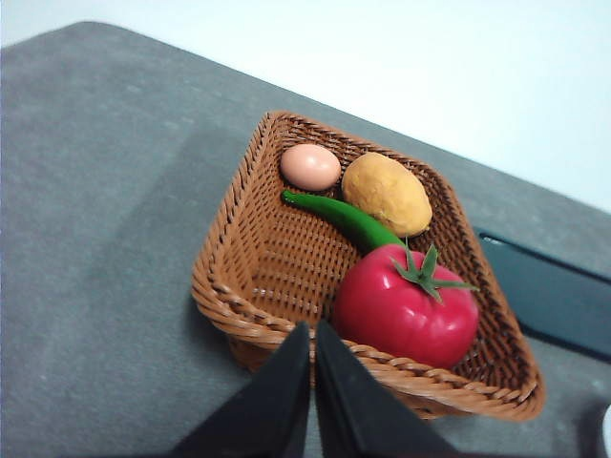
hand lined up w/ the potato to within 36 mm? Yes or no? Answer: no
Would the potato remain out ahead of the end effector after it moves 570 mm forward? Yes or no? Answer: no
Could you say whether the green pepper or the egg is closer to the end effector tips? Reply in plain English. Answer: Among the green pepper and the egg, the end effector's fingertips are closer to the green pepper.
